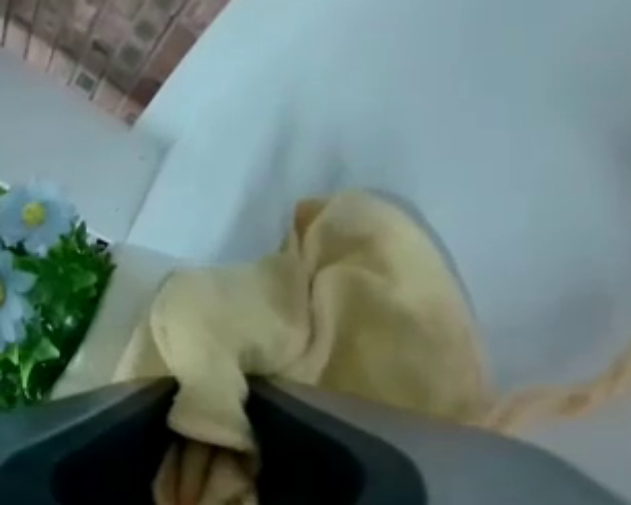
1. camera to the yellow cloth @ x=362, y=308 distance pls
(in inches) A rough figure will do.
6 inches
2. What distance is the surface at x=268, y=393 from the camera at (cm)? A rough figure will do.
10 centimeters
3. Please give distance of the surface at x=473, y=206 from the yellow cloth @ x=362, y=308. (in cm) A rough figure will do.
6 centimeters
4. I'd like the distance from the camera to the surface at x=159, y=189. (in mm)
441 millimeters
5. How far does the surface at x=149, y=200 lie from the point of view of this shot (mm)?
456 millimeters
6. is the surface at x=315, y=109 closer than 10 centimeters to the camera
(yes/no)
no
